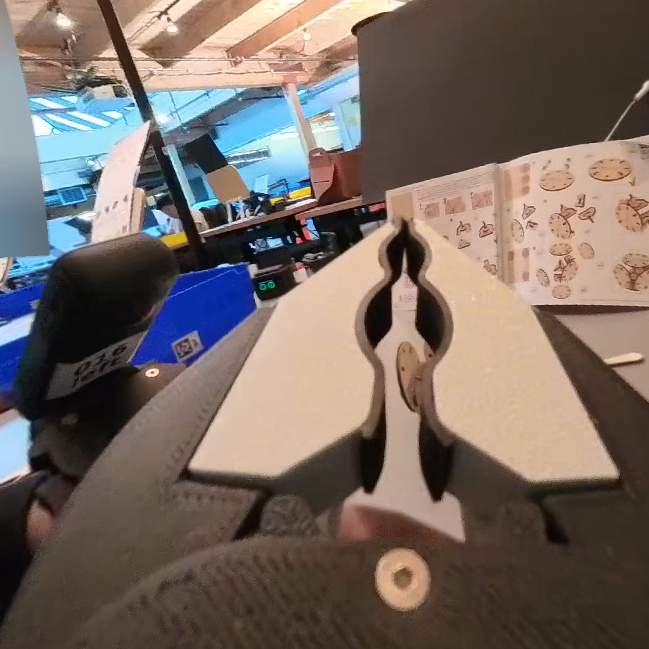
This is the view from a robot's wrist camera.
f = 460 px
Point <266, 594> is at a depth of 0.05 metres.
Depth-wise, of point <379, 188> and point <126, 7>, the nearer is point <379, 188>.
Between point <406, 459> and point <103, 432>, the one that comes first in depth is point <103, 432>.
From where the picture was taken, point <292, 367> is about 0.09 metres away.
The distance between the lens and point <468, 418> is 0.07 metres.
Point <103, 432> and point <126, 7> are 6.24 metres apart.
